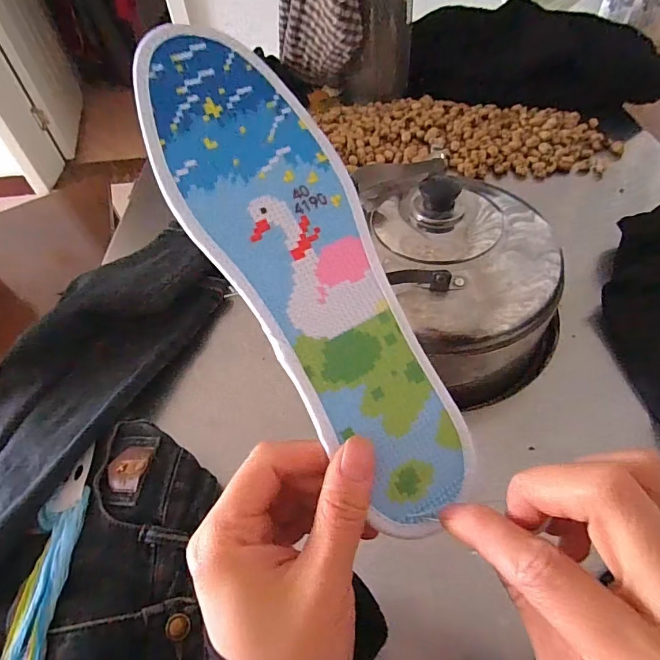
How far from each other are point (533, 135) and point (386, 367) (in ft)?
2.161

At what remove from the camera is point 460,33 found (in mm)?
779

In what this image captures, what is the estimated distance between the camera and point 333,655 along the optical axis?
154 mm

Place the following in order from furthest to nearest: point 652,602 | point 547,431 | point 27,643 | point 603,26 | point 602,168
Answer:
point 603,26
point 602,168
point 547,431
point 27,643
point 652,602

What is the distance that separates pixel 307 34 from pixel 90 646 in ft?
2.874

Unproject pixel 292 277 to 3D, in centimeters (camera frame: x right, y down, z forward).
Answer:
(-1.6, -2.3, 18.8)

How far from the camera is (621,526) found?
122mm

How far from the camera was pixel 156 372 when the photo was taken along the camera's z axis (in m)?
0.442

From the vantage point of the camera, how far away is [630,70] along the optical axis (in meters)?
0.742

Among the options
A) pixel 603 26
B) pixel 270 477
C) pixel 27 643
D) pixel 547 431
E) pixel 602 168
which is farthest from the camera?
pixel 603 26

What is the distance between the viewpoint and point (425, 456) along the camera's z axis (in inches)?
7.22

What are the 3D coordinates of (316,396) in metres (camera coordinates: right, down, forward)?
(-0.006, 0.027, 0.178)

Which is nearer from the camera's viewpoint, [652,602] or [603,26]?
[652,602]

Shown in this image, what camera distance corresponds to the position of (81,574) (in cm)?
32.8

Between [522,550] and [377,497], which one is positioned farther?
[377,497]

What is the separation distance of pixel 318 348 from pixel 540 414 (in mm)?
320

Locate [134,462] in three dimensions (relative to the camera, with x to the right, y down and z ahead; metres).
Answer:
(-0.166, 0.112, 0.372)

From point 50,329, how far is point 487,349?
0.435m

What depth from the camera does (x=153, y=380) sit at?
44.0 centimetres

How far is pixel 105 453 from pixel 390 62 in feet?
2.542

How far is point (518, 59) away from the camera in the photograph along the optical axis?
0.769 metres

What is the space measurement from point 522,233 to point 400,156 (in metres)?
0.347

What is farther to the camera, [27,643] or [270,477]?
[27,643]
